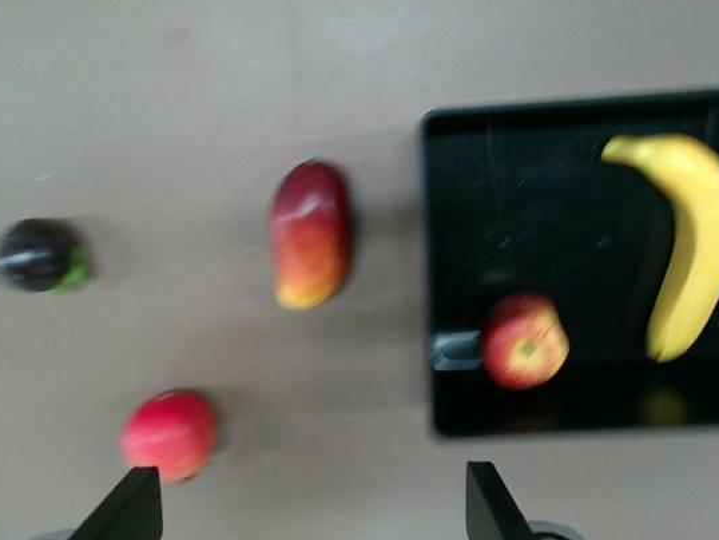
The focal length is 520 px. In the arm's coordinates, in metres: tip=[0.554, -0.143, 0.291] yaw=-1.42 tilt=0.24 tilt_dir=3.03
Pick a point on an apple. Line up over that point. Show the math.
Apple: pixel (524, 340)
Spot straight below the gripper: (358, 243)
Error right in the image: about 0.131 m
Error up in the image: about -0.062 m
Image right, in the arm's axes = (cos(yaw), sin(yaw)) = (cos(-1.42), sin(-1.42)) = (0.150, -0.989)
Image up, in the arm's axes = (-sin(yaw), cos(yaw)) = (0.989, 0.150)
Move = error right * image right + error up * image up = 0.131 * (0.150, -0.989) + (-0.062) * (0.989, 0.150) = (-0.042, -0.139) m
New position = tip + move = (0.554, -0.143) + (-0.042, -0.139) = (0.512, -0.282) m
Distance to move = sqrt((-0.042)^2 + (-0.139)^2) = 0.145 m
Lined up before the move (within 0.02 m)? 0.145 >= 0.02, so no
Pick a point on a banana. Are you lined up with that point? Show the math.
Banana: pixel (675, 161)
Spot straight below the gripper: (358, 243)
Error right in the image: about 0.240 m
Error up in the image: about 0.071 m
Image right, in the arm's axes = (cos(yaw), sin(yaw)) = (cos(-1.42), sin(-1.42)) = (0.150, -0.989)
Image up, in the arm's axes = (-sin(yaw), cos(yaw)) = (0.989, 0.150)
Move = error right * image right + error up * image up = 0.240 * (0.150, -0.989) + 0.071 * (0.989, 0.150) = (0.106, -0.227) m
New position = tip + move = (0.554, -0.143) + (0.106, -0.227) = (0.660, -0.370) m
Distance to move = sqrt(0.106^2 + (-0.227)^2) = 0.251 m
Lined up (within 0.02 m)? 0.251 >= 0.02, so no
